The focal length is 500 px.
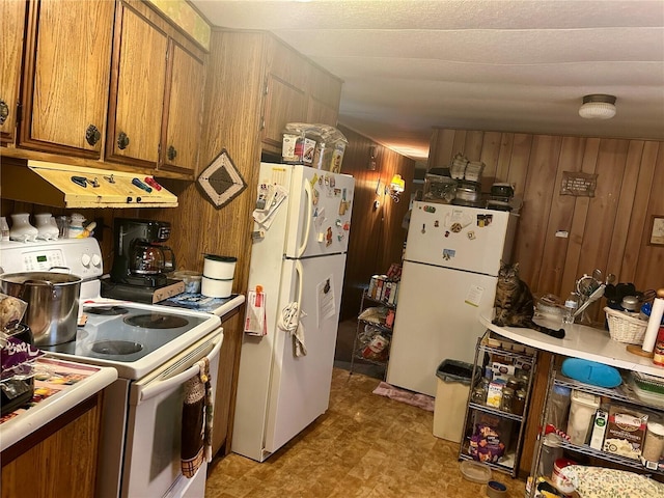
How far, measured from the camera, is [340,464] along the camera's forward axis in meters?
2.75

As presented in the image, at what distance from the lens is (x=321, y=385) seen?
3.12 m

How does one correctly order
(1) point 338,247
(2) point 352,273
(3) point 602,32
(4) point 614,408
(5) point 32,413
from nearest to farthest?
(5) point 32,413, (3) point 602,32, (4) point 614,408, (1) point 338,247, (2) point 352,273

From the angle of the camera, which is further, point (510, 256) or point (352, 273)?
point (352, 273)

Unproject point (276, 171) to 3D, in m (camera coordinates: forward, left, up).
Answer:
(2.48, 0.27, 0.38)

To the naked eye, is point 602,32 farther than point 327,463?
No

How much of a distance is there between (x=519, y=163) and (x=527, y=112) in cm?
80

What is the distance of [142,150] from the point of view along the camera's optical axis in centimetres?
205

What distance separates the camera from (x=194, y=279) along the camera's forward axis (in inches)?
97.3

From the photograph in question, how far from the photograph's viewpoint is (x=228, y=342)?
8.10 ft

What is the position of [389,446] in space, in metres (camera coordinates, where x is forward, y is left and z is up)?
(3.02, -0.34, -1.18)

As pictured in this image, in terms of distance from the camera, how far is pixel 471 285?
3652mm

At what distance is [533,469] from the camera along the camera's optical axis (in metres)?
2.51

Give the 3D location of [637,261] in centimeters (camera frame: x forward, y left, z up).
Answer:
(403, -244, -10)

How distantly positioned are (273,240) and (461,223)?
1.68 m

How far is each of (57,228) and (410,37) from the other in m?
1.68

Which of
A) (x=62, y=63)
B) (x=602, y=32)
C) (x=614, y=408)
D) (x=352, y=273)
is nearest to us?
(x=62, y=63)

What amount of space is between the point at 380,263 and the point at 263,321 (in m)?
4.45

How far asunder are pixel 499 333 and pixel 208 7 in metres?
2.14

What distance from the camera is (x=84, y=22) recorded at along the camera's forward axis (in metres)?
1.60

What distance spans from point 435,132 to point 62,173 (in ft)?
11.3

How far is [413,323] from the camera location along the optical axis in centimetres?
386

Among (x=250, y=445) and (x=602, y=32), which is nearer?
(x=602, y=32)
